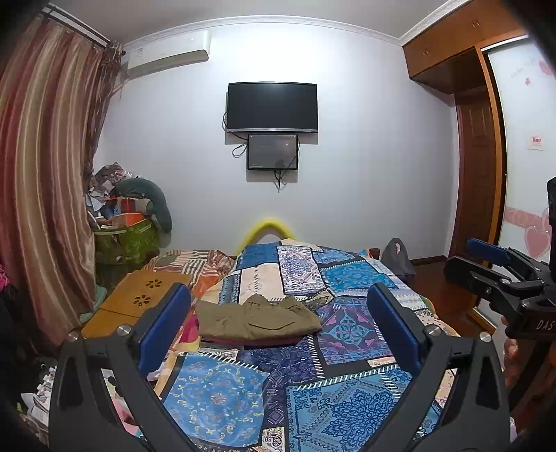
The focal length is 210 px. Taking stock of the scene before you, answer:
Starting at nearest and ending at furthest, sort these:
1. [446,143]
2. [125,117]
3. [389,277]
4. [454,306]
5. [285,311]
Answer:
[285,311] < [389,277] < [454,306] < [125,117] < [446,143]

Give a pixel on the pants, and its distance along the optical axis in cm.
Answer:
(259,318), 51.6 cm

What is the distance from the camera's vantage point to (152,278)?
841mm

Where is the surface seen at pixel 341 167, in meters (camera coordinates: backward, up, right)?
(-1.728, 0.489, 0.533)

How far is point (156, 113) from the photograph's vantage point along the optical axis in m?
1.493

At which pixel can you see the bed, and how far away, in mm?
[351, 334], 488 mm

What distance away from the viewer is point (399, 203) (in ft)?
6.064

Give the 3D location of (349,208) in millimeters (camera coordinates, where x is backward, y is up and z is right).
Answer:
(-1820, 144, 617)

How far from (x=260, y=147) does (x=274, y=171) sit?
9.16 inches

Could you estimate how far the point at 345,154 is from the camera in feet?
5.590

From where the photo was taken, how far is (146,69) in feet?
4.346

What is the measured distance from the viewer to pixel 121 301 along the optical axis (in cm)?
63.2

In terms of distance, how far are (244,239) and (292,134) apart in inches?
37.71

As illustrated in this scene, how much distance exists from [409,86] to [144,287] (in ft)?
8.848

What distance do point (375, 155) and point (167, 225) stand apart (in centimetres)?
193.0

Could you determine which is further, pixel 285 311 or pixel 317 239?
pixel 317 239

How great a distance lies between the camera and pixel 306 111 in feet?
5.023

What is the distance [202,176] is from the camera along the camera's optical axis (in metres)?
1.661

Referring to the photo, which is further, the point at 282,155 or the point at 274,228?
the point at 274,228
